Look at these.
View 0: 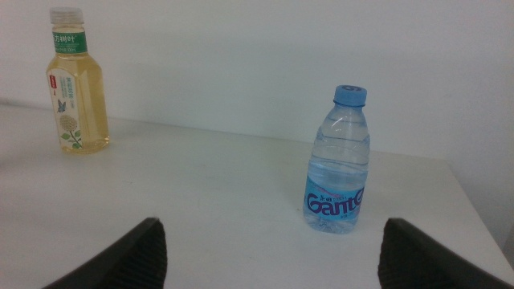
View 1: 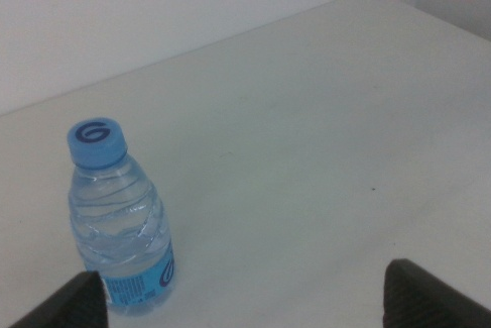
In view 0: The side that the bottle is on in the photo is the right.
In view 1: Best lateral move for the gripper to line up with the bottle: left.
